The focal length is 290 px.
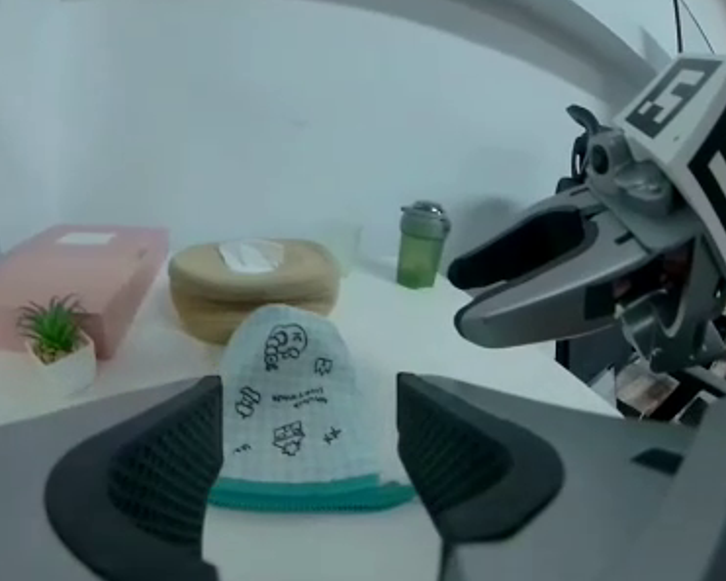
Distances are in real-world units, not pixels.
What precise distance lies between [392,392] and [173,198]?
579 mm

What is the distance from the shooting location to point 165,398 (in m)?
0.07

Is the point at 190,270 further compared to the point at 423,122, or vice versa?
the point at 423,122

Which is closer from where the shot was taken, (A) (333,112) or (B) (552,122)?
(A) (333,112)

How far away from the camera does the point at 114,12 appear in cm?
30.1

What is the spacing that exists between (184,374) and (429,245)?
1.362ft

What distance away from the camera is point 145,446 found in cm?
5.2

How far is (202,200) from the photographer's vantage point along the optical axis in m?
0.56

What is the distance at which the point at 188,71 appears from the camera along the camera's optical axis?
42.5 cm

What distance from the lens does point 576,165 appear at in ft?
2.05

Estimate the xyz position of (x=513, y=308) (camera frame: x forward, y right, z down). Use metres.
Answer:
(0.147, 0.076, 0.010)

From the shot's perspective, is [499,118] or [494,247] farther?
[499,118]

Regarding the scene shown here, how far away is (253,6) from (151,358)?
675mm

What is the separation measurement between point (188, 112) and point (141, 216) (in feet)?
0.84

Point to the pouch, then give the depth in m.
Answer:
(288, 409), 0.239 m

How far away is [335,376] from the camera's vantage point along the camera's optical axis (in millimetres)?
277

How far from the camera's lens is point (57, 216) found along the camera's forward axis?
0.45 m

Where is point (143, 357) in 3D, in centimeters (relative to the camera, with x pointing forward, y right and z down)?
(26.7, -23.0, 8.1)
